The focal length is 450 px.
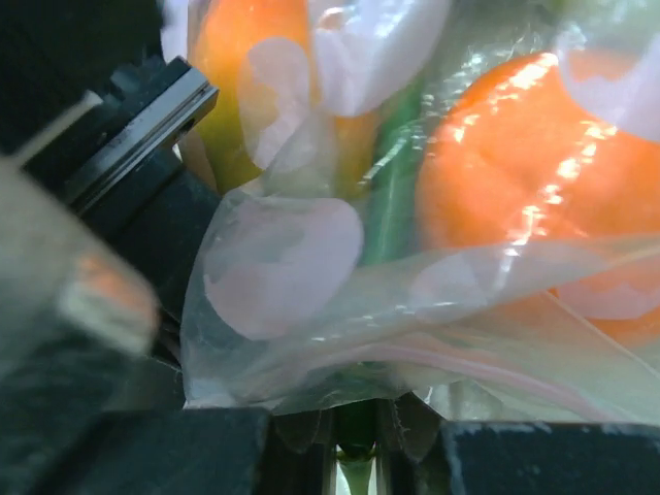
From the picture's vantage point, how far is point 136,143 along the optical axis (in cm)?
8.0

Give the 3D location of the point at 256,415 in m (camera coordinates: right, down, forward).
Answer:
(-0.006, 0.014, 0.039)

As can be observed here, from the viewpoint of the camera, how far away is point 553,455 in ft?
0.106

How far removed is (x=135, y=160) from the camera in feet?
0.262

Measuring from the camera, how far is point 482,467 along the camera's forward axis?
1.27 inches

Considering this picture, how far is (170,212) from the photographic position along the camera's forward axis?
0.082m

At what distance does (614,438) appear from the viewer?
3.3 centimetres

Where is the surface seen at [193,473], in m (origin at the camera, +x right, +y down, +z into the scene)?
(-0.011, 0.018, 0.035)

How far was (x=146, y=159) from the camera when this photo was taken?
8.1 centimetres

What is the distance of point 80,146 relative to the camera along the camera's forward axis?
0.248 ft

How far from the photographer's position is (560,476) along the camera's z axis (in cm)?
3.2

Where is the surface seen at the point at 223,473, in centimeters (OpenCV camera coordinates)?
(-0.8, 1.8, 3.5)
